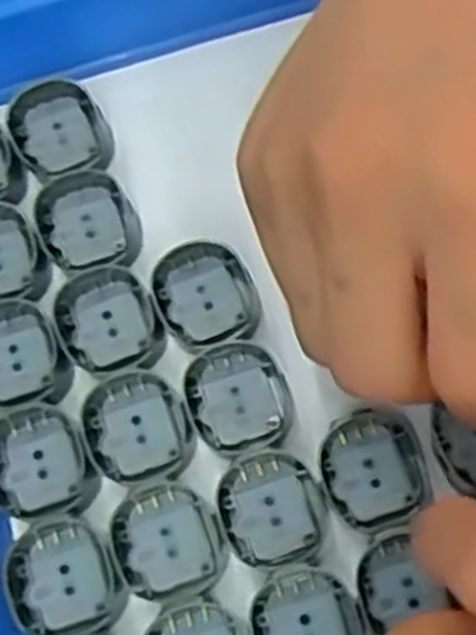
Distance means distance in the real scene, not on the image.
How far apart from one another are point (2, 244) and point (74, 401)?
0.05m

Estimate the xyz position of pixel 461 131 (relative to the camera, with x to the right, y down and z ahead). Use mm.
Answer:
(42, -35, 178)

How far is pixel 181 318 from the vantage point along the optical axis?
25.6 centimetres

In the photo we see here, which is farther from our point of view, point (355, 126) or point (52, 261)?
point (52, 261)

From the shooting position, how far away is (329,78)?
0.20 m

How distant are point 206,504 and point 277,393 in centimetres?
3.3

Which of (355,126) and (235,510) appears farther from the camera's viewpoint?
(235,510)

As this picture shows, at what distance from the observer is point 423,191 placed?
0.18 m

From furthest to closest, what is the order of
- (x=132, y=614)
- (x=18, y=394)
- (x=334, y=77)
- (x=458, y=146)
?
1. (x=18, y=394)
2. (x=132, y=614)
3. (x=334, y=77)
4. (x=458, y=146)

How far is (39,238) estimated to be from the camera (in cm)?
27.0

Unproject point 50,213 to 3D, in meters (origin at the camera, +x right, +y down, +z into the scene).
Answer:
(-0.050, -0.028, 0.271)

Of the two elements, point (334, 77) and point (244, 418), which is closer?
point (334, 77)

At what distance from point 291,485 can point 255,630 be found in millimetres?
35

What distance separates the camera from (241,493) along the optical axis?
237 millimetres

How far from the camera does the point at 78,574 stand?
0.24 metres

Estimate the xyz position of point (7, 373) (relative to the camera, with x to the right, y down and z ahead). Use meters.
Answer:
(-0.059, 0.015, 0.257)

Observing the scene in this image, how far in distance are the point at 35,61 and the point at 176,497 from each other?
0.14 meters

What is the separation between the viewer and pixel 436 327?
0.19 metres

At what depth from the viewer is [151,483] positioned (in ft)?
0.79

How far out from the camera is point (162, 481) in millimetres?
241

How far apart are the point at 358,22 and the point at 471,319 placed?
6.7 cm

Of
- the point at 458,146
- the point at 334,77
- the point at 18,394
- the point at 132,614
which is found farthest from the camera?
the point at 18,394

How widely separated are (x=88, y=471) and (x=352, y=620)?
0.245 feet
